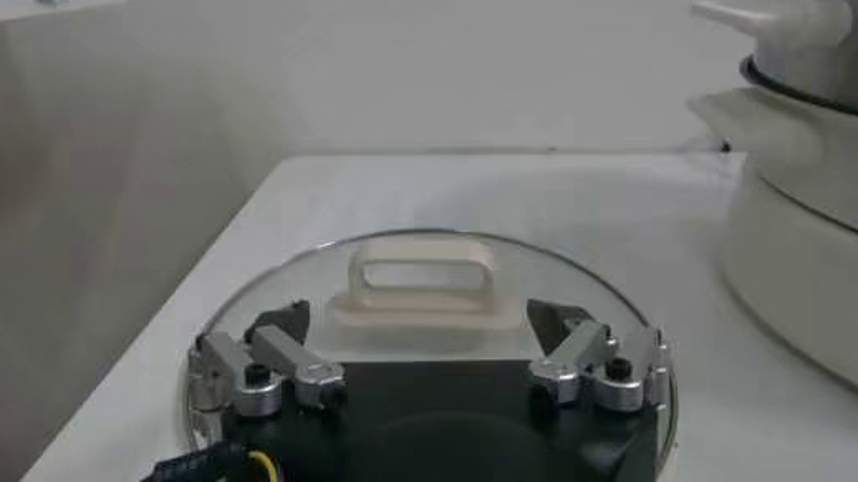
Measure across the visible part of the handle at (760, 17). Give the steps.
Real size ≈ 8.2 cm
Edges: (692, 11), (851, 25)
Size in the image = √((851 - 692)² + (25 - 11)²) = 160 px
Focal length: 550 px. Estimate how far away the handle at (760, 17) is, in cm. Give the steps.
Distance = focal length · real size / size in the image = 550 · 8.2 / 160 = 28.2 cm
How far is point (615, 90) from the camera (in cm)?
61.6
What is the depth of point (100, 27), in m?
0.661
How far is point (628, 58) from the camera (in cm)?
60.0
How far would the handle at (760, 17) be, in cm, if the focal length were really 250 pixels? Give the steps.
Distance = focal length · real size / size in the image = 250 · 8.2 / 160 = 12.8 cm
